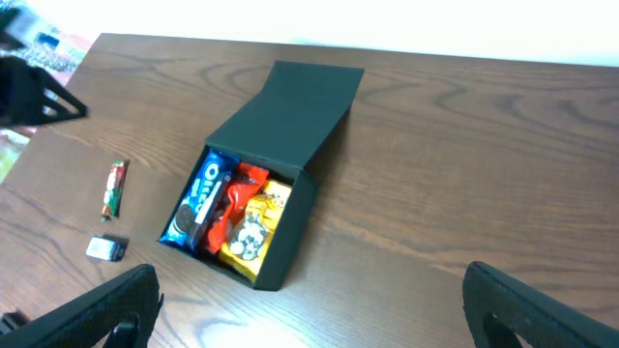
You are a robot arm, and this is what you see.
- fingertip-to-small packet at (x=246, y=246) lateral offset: left by 9.5 cm
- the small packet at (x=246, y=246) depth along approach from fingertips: 31.7 cm
